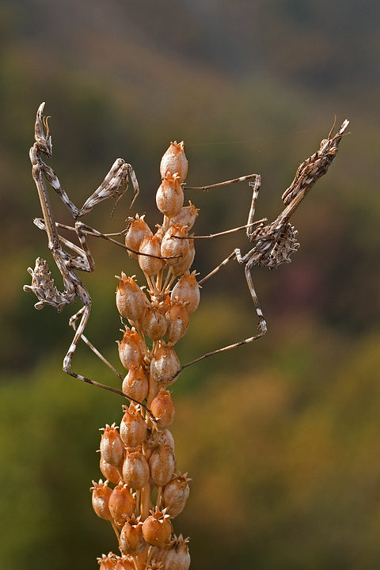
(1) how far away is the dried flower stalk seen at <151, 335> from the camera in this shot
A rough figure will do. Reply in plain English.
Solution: The range from the camera to the dried flower stalk seen at <151, 335> is 13 centimetres.
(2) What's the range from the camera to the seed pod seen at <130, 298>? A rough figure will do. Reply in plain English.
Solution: The distance from the camera to the seed pod seen at <130, 298> is 13 centimetres.
